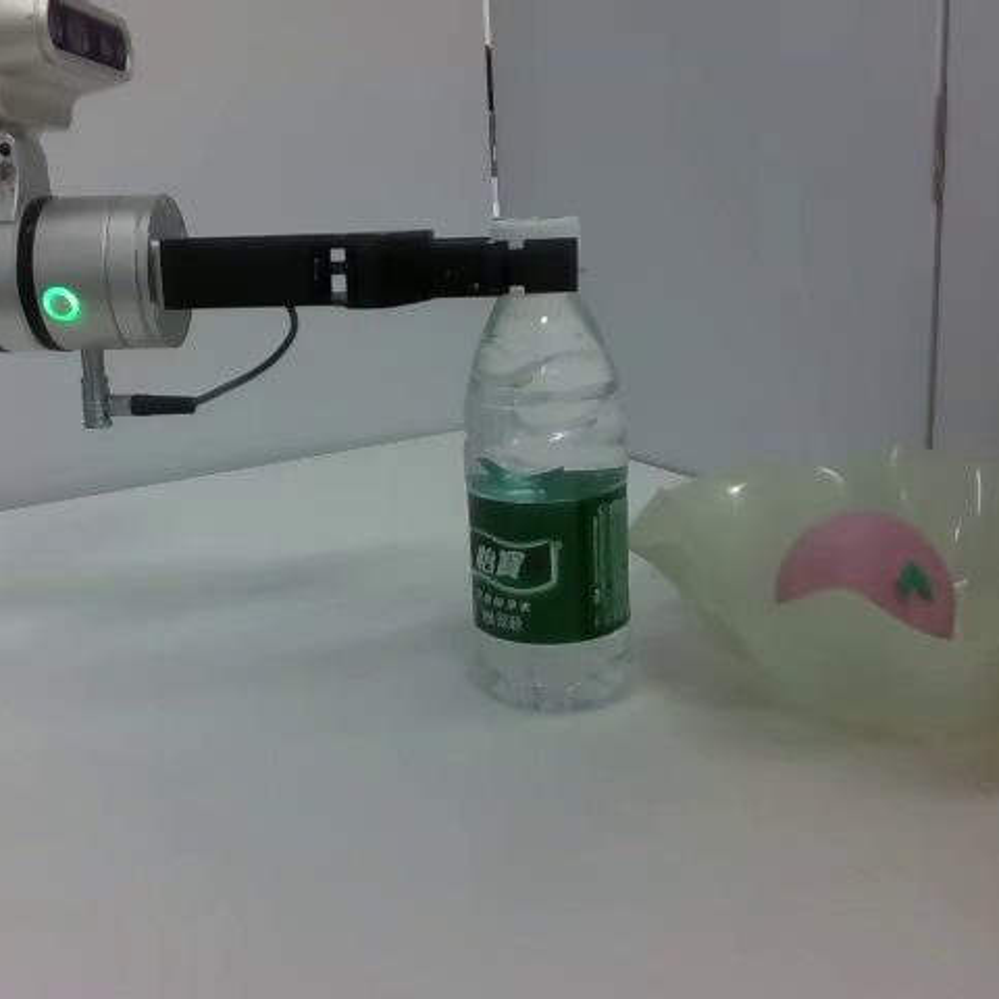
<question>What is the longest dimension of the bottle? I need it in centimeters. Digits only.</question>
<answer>15.2</answer>
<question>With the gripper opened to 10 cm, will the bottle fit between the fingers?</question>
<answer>yes</answer>
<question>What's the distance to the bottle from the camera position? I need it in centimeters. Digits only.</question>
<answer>43.9</answer>
